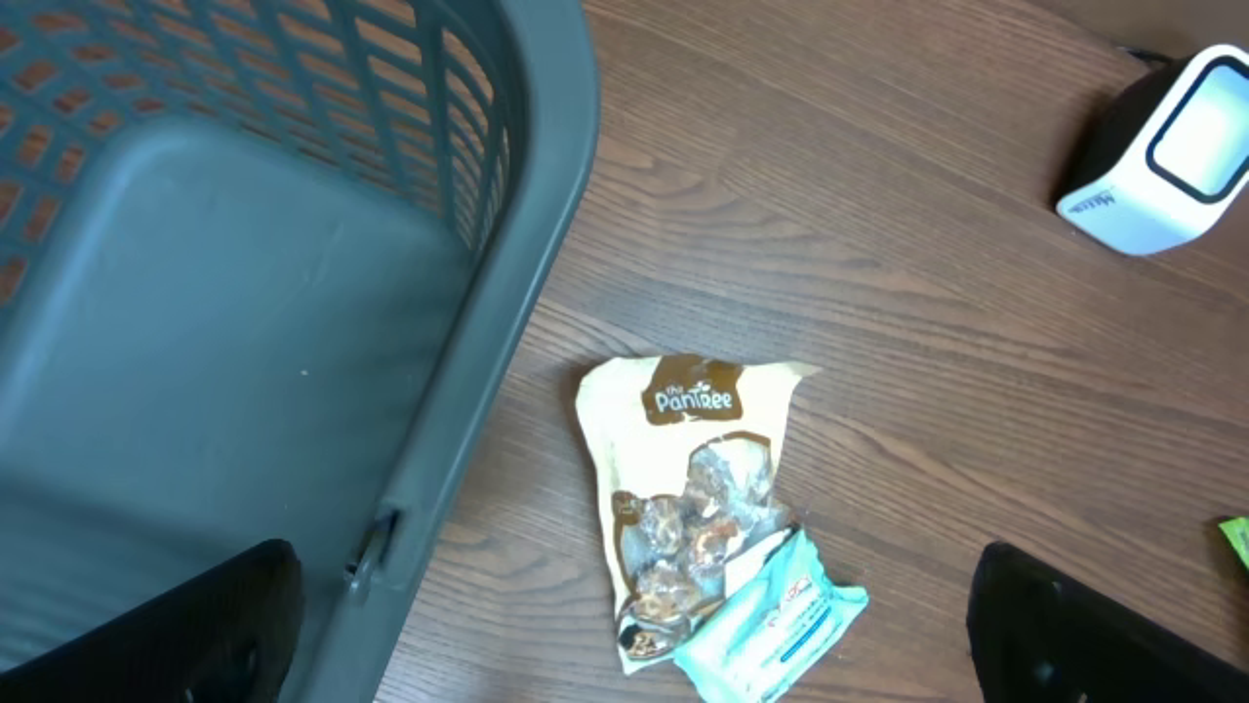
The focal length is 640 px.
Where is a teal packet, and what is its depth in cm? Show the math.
Location: (769, 633)
Endpoints: (733, 593), (806, 666)
Apparent span = √((806 - 733)² + (666 - 593)²) = 103 px
Actual span ≈ 6.9 cm
Distance from the camera = focal length × actual span / apparent span = 640 × 6.9 / 103 = 42.9 cm
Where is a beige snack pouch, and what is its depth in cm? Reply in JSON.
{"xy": [684, 416], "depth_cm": 40.2}
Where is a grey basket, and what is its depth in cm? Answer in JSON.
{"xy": [297, 166], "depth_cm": 38.9}
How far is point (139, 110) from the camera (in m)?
0.357
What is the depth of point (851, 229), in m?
0.473
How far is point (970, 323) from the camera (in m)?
0.484
